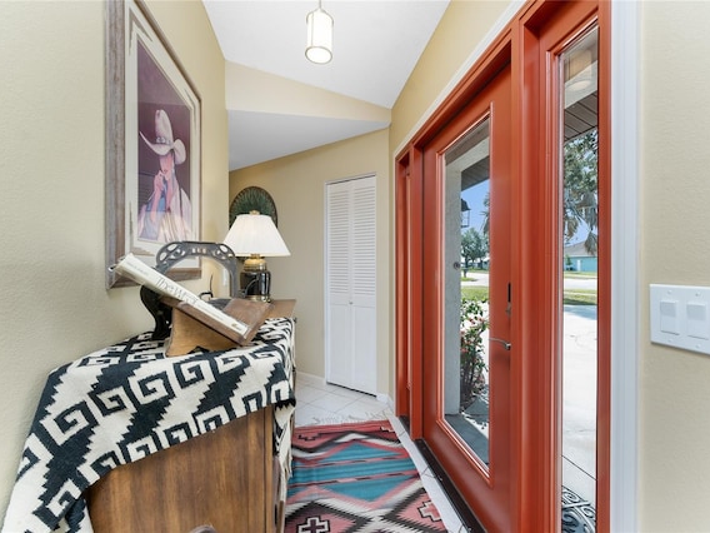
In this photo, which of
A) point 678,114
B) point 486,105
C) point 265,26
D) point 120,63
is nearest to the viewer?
point 678,114

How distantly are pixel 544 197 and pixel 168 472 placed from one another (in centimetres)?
131

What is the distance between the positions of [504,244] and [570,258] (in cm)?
31

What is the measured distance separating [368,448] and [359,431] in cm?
23

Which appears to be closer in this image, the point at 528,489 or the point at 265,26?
the point at 528,489

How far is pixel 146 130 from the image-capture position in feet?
3.78

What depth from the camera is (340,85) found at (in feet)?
8.11

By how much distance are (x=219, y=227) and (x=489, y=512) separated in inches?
84.1

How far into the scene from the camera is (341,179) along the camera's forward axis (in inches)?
124

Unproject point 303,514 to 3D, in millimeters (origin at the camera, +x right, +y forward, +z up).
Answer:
(-253, 1597, -1226)

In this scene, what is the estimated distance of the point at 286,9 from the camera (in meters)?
1.80

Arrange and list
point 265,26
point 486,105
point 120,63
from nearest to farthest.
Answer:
point 120,63 < point 486,105 < point 265,26

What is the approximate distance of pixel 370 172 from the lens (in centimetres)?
295

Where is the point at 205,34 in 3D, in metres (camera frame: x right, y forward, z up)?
(-0.85, 1.86, 1.32)

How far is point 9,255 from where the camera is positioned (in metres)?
0.64

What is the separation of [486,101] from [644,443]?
1.34m

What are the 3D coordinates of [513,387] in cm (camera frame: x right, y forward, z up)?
(59, 117, -45)

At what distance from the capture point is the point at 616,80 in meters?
0.71

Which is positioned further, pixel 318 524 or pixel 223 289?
pixel 223 289

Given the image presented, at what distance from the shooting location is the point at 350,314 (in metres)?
3.17

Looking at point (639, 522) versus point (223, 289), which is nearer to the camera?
point (639, 522)

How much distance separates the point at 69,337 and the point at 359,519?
149cm

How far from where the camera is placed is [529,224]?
109 cm
